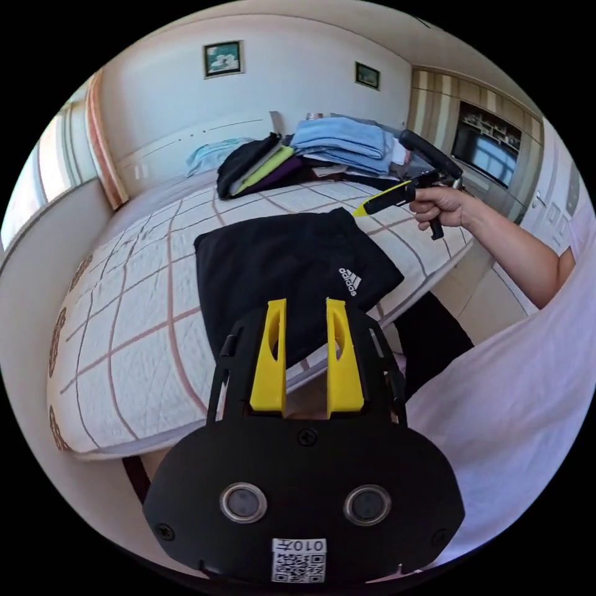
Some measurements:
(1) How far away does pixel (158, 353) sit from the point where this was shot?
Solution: about 29.6 centimeters
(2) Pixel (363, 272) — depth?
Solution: about 35.1 centimeters
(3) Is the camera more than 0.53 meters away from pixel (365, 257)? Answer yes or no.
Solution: no
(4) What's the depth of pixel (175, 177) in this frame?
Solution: about 156.7 centimeters
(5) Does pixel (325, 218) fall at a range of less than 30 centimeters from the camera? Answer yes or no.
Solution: no
